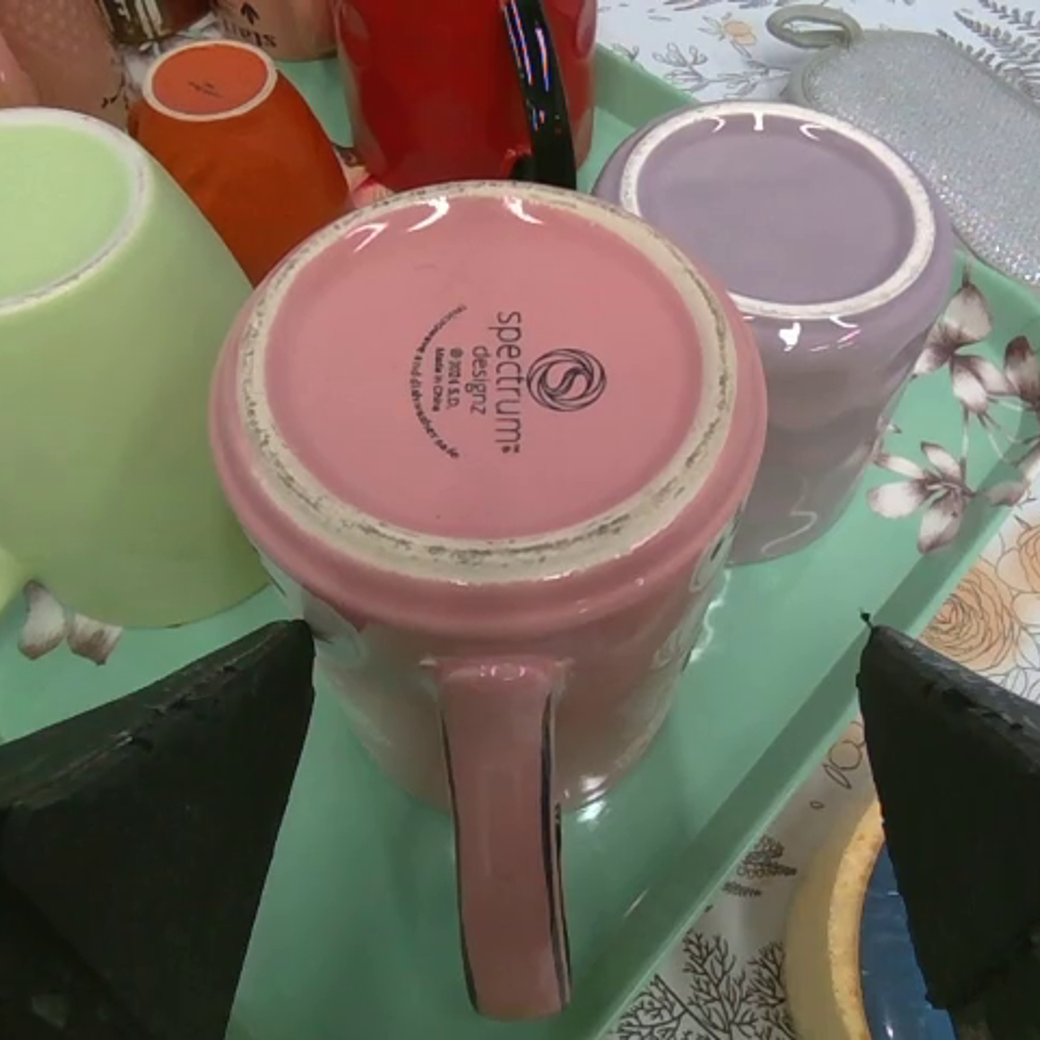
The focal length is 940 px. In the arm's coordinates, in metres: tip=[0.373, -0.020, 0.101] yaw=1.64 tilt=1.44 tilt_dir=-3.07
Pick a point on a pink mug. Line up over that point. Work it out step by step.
Pink mug: pixel (488, 499)
Where the gripper would land: (578, 647)
Offset right in the picture: about -0.013 m
Offset up in the picture: about 0.002 m
Picture right, in the arm's axes = (cos(yaw), sin(yaw)) = (cos(1.64), sin(1.64)) = (-0.069, 0.998)
Picture up, in the arm's axes = (-sin(yaw), cos(yaw)) = (-0.998, -0.069)
Move = offset right * picture right + offset up * picture up = -0.013 * (-0.069, 0.998) + 0.002 * (-0.998, -0.069) = (-0.001, -0.013) m
Goal = tip + move = (0.373, -0.020) + (-0.001, -0.013) = (0.372, -0.033) m
Length of the move = sqrt((-0.001)^2 + (-0.013)^2) = 0.013 m
Lined up to begin with (within 0.02 m)? 0.013 < 0.02, so yes
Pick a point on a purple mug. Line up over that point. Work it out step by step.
Purple mug: pixel (800, 211)
Where the gripper would land: (578, 647)
Offset right in the picture: about 0.049 m
Offset up in the picture: about 0.107 m
Picture right, in the arm's axes = (cos(yaw), sin(yaw)) = (cos(1.64), sin(1.64)) = (-0.069, 0.998)
Picture up, in the arm's axes = (-sin(yaw), cos(yaw)) = (-0.998, -0.069)
Move = offset right * picture right + offset up * picture up = 0.049 * (-0.069, 0.998) + 0.107 * (-0.998, -0.069) = (-0.110, 0.042) m
Goal = tip + move = (0.373, -0.020) + (-0.110, 0.042) = (0.263, 0.022) m
Length of the move = sqrt((-0.110)^2 + 0.042^2) = 0.118 m
Lined up to begin with (within 0.02 m)? 0.118 >= 0.02, so no
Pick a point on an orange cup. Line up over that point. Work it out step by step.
Orange cup: pixel (226, 128)
Where the gripper would land: (578, 647)
Offset right in the picture: about -0.100 m
Offset up in the picture: about 0.170 m
Picture right, in the arm's axes = (cos(yaw), sin(yaw)) = (cos(1.64), sin(1.64)) = (-0.069, 0.998)
Picture up, in the arm's axes = (-sin(yaw), cos(yaw)) = (-0.998, -0.069)
Move = offset right * picture right + offset up * picture up = -0.100 * (-0.069, 0.998) + 0.170 * (-0.998, -0.069) = (-0.163, -0.112) m
Goal = tip + move = (0.373, -0.020) + (-0.163, -0.112) = (0.210, -0.132) m
Length of the move = sqrt((-0.163)^2 + (-0.112)^2) = 0.198 m
Lined up to begin with (within 0.02 m)? 0.198 >= 0.02, so no
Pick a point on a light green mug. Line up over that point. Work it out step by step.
Light green mug: pixel (42, 282)
Where the gripper would land: (578, 647)
Offset right in the picture: about -0.096 m
Offset up in the picture: about 0.060 m
Picture right, in the arm's axes = (cos(yaw), sin(yaw)) = (cos(1.64), sin(1.64)) = (-0.069, 0.998)
Picture up, in the arm's axes = (-sin(yaw), cos(yaw)) = (-0.998, -0.069)
Move = offset right * picture right + offset up * picture up = -0.096 * (-0.069, 0.998) + 0.060 * (-0.998, -0.069) = (-0.053, -0.100) m
Goal = tip + move = (0.373, -0.020) + (-0.053, -0.100) = (0.320, -0.120) m
Length of the move = sqrt((-0.053)^2 + (-0.100)^2) = 0.113 m
Lined up to begin with (within 0.02 m)? 0.113 >= 0.02, so no
